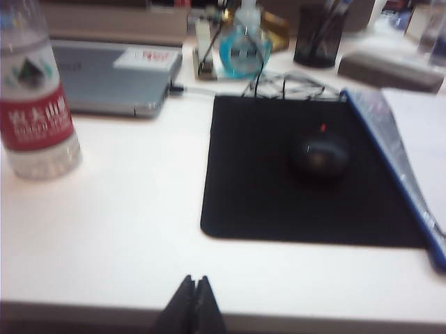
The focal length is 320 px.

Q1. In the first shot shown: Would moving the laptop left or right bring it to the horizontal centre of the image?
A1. right

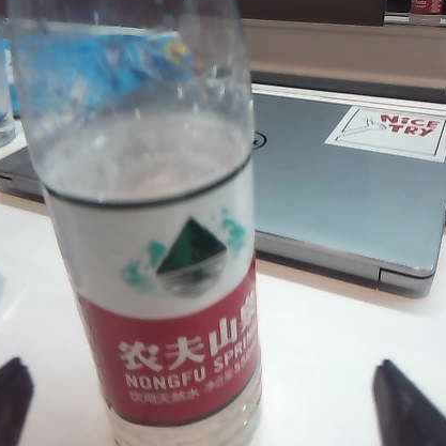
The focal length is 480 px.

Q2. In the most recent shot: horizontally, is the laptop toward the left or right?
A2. right

